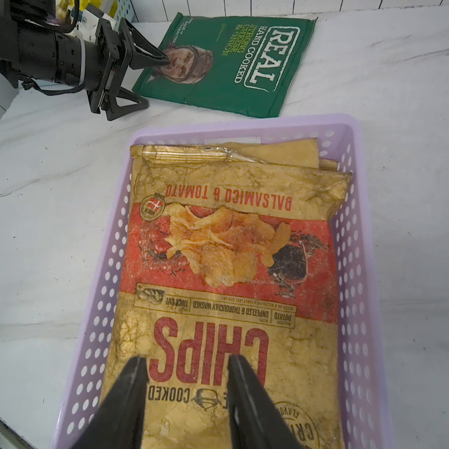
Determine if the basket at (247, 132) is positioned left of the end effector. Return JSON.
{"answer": false}
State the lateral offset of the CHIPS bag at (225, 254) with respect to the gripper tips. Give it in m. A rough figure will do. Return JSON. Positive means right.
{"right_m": 0.04}
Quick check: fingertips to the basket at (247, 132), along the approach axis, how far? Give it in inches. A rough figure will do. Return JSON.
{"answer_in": 10}
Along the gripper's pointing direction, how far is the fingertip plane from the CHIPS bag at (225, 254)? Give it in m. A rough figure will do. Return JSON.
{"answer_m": 0.15}
